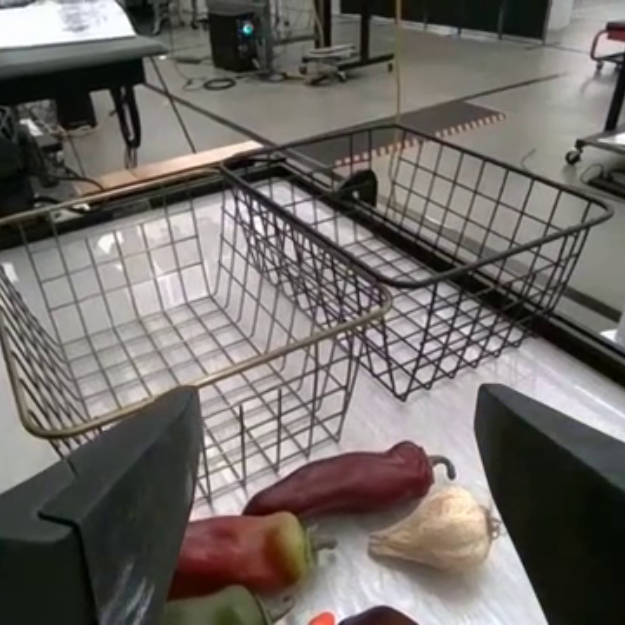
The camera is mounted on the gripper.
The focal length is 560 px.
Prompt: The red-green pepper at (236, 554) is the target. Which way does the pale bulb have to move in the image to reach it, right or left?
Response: left

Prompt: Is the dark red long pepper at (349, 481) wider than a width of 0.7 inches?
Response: yes

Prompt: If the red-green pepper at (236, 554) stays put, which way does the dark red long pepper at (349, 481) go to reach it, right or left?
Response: left

